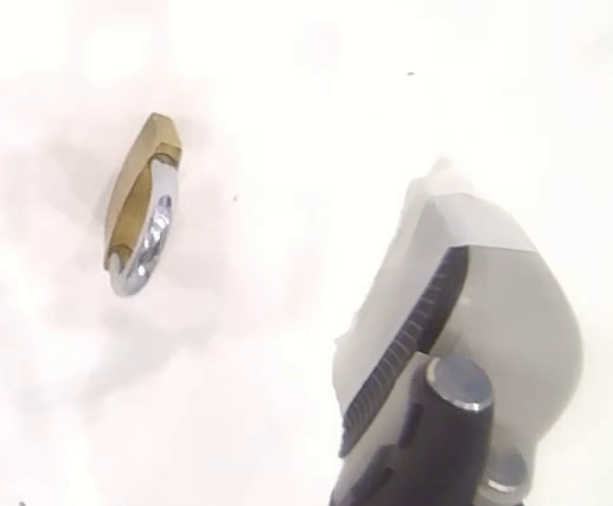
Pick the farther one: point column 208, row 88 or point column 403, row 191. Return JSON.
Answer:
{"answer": "point column 403, row 191"}
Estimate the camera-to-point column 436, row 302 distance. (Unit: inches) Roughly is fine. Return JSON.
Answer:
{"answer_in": 4}
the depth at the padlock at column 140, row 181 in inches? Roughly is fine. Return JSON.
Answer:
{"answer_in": 6}
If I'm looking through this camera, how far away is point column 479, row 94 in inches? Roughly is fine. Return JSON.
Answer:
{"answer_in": 8}
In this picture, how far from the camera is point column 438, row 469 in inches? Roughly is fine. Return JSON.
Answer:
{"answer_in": 3}
